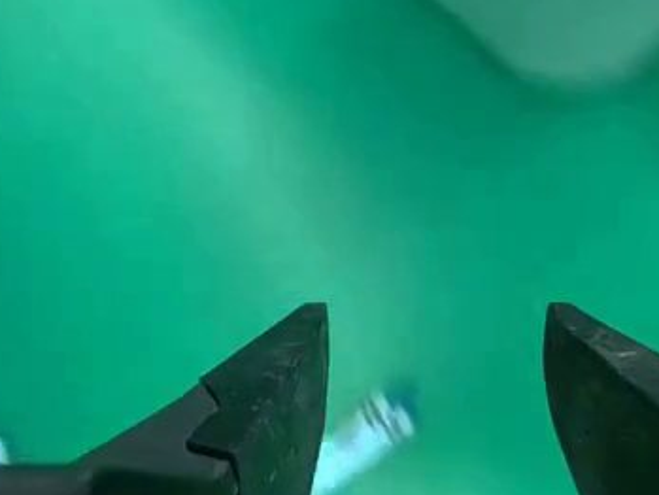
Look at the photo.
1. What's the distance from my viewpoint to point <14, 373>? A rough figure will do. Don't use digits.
Thirty-three centimetres
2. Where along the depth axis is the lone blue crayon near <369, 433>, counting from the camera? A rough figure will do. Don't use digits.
Twenty-seven centimetres
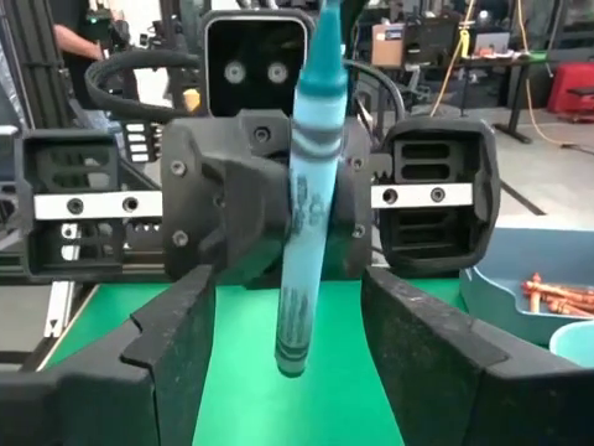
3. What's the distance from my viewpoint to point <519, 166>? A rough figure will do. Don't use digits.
Three hundred thirty-five centimetres
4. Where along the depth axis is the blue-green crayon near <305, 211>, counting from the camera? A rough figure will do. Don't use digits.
Eight centimetres
